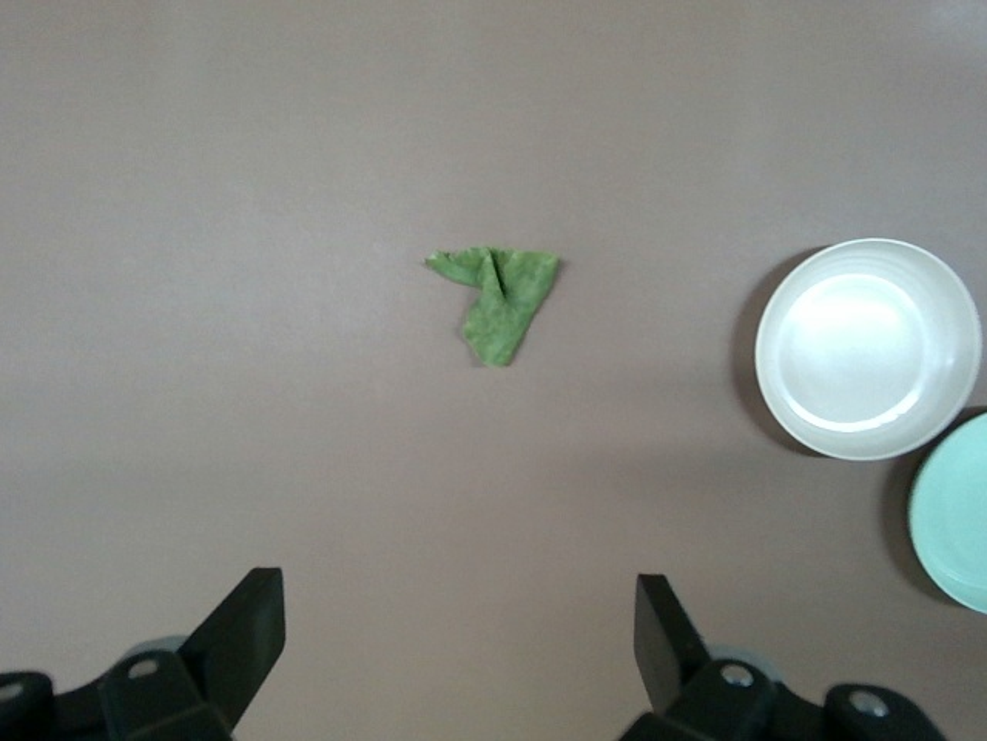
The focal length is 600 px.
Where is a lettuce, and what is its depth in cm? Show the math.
Location: (500, 297)
Edges: (485, 364), (494, 249)
Span in the image = sqrt((494 - 485)^2 + (364 - 249)^2) = 115 px
Real span ≈ 10.5 cm
Distance = focal length * real span / span in the image = 600 * 10.5 / 115 = 54.8 cm
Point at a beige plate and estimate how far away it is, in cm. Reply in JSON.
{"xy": [867, 348], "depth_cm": 54.6}
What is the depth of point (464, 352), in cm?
55.8
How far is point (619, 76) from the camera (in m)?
0.534
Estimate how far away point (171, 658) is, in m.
0.109
